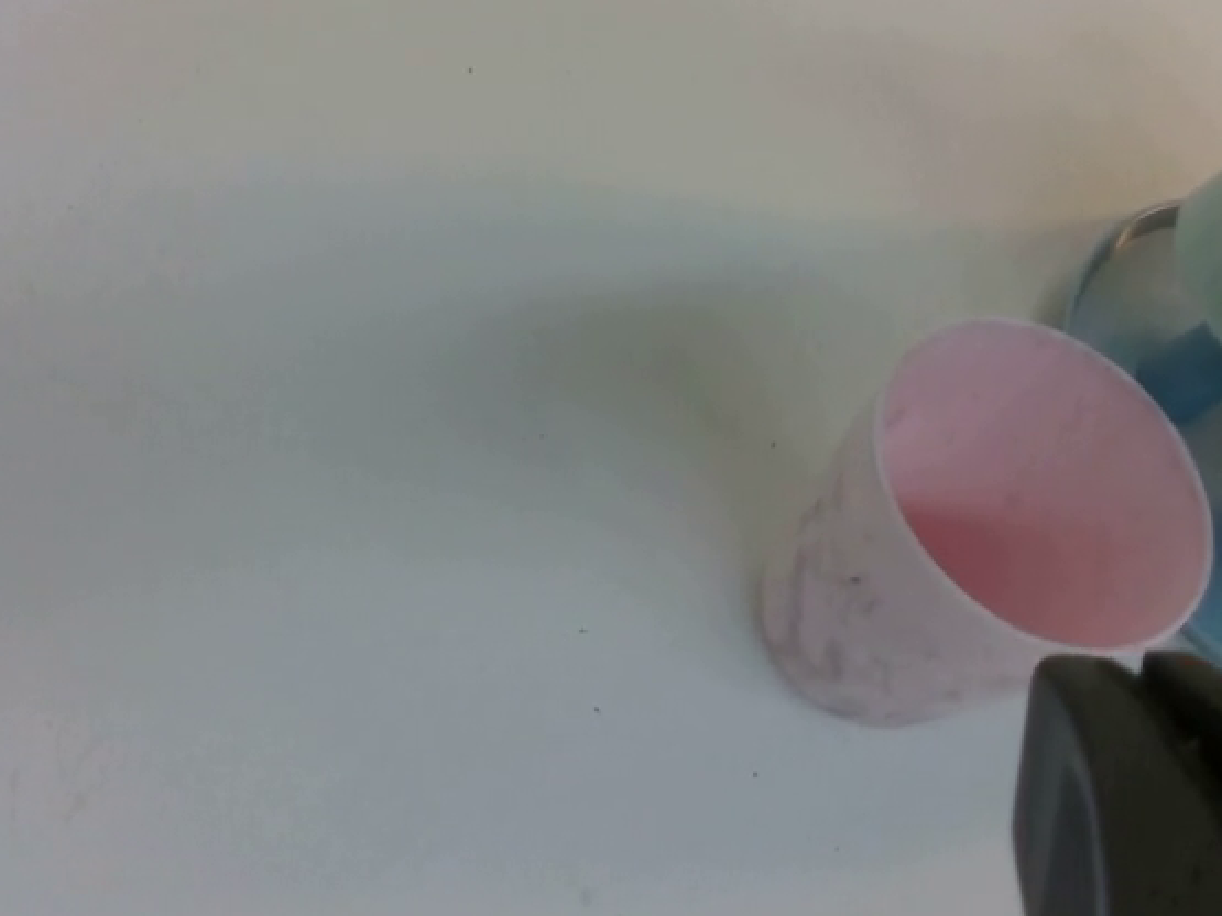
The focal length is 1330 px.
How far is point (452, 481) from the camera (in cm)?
35.1
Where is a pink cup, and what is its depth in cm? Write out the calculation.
Pixel: (1009, 511)
Endpoints: (764, 581), (1181, 442)
Size in the image = √((1181 - 764)² + (581 - 442)²) = 440 px
Physical size ≈ 10.7 cm
Depth = focal length · physical size / size in the image = 1330 · 10.7 / 440 = 32.3 cm
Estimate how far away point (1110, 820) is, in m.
0.08
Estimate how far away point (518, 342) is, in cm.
38.2
